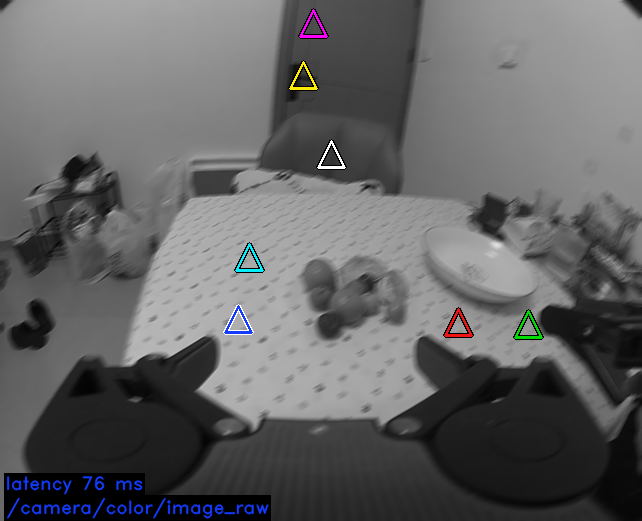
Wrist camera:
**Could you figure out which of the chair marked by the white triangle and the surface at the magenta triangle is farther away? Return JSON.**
{"estimate": "surface at the magenta triangle"}

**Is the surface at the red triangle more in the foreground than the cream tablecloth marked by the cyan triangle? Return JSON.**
{"estimate": true}

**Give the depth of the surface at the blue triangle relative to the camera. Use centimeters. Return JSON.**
{"estimate_cm": 32.3}

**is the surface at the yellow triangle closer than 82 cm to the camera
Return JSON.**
{"estimate": false}

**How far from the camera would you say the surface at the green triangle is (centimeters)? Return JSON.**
{"estimate_cm": 36.0}

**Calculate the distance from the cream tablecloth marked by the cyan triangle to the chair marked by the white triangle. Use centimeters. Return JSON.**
{"estimate_cm": 68.7}

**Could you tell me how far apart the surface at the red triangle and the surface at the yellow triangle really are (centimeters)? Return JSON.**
{"estimate_cm": 171.1}

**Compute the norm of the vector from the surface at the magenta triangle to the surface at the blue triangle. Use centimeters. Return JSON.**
{"estimate_cm": 181.8}

